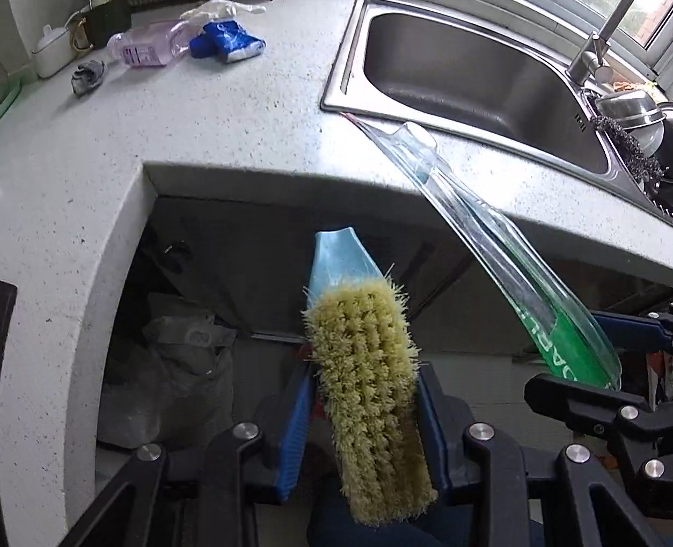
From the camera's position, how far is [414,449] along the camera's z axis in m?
0.098

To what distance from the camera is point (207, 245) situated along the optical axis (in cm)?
39.0

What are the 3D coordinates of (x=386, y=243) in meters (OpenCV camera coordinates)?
(0.055, -0.032, 0.356)

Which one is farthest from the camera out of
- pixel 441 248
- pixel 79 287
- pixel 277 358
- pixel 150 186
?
pixel 277 358

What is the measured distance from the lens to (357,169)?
9.87 inches

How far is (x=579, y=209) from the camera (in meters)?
0.272

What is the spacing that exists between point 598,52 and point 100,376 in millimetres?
814

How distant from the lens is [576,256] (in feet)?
0.968

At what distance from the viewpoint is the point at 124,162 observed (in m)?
0.237

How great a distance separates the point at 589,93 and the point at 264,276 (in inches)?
27.74

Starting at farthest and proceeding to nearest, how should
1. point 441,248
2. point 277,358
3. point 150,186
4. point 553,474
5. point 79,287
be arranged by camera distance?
point 277,358 > point 441,248 > point 150,186 > point 79,287 > point 553,474

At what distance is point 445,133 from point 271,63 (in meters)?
0.207

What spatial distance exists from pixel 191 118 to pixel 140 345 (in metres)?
0.457

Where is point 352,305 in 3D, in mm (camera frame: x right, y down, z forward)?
(5, 11, 114)

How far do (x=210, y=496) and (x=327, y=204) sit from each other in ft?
0.820

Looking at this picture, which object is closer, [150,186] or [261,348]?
[150,186]

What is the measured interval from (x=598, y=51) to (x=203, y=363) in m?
1.050

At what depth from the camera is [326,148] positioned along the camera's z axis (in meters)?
0.258

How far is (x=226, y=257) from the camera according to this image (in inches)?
16.85

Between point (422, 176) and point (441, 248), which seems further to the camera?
point (441, 248)

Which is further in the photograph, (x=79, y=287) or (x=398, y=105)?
(x=398, y=105)

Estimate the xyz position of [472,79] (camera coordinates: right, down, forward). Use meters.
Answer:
(0.271, -0.404, 0.550)

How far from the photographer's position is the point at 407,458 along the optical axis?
9.7cm
